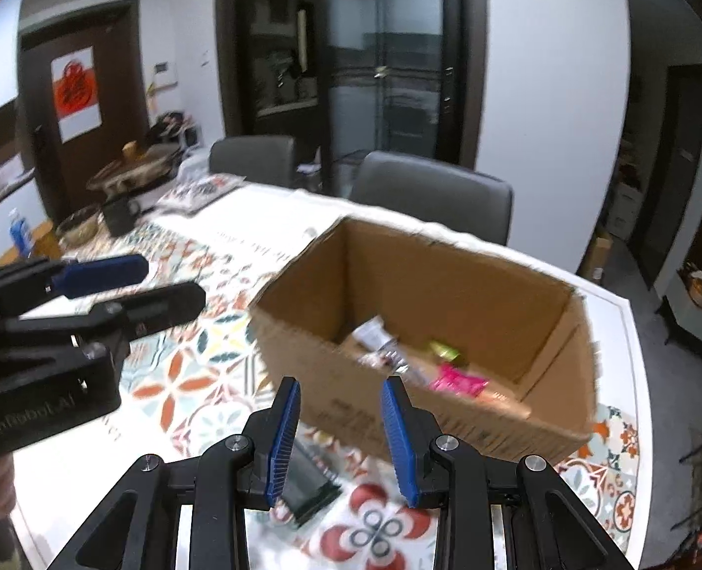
Question: Please tell me the depth of the spot at pixel [422, 336] as seen from the camera. Measure in centimetres.
Answer: 33.0 cm

Question: Please tell me the depth of the spot at pixel [186, 303] as seen from the camera. Measure in centimetres.
Answer: 11.5 cm

Question: Please tell me the depth of the spot at pixel [170, 433] as seen from the camera. Measure in centimetres.
Answer: 25.6 cm

Question: Please tell me the depth of the spot at pixel [413, 121] as seen from the camera. Measure in centimetres.
Answer: 129.2 cm

Question: Please tell me the depth of the spot at pixel [245, 84] as seen from the camera. Measure in centimetres.
Answer: 163.9 cm

